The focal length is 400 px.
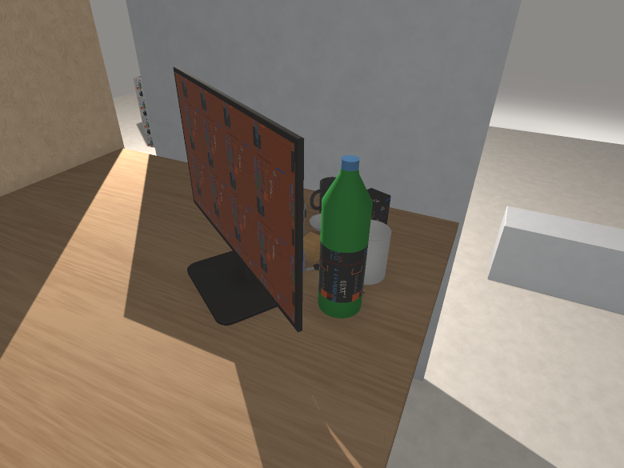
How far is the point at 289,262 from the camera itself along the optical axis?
593 mm

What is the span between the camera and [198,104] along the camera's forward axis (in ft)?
2.482

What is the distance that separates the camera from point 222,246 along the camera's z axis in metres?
0.987

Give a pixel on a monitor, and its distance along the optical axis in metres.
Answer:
[245, 203], 0.686 metres

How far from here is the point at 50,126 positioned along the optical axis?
1.268m

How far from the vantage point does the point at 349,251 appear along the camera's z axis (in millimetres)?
699

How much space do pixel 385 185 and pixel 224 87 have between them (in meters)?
0.663

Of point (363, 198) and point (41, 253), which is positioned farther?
point (41, 253)

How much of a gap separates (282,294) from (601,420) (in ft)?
5.320

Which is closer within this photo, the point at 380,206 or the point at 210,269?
the point at 210,269

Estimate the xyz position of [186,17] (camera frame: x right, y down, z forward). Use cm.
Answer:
(-42.0, -72.8, 135.7)

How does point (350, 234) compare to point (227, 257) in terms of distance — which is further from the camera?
point (227, 257)

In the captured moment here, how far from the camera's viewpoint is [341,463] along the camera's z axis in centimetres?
54.7

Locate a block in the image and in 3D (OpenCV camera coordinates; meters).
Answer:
[311,246], at (0.000, 0.029, 0.914)

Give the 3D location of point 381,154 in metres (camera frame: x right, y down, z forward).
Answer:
(0.224, -0.255, 1.300)

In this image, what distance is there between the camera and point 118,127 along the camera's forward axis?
1.497m

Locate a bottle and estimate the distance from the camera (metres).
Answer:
(344,242), 0.688 metres

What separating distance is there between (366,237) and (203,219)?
551 mm

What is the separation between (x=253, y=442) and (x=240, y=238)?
350 millimetres

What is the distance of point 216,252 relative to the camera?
3.160 ft
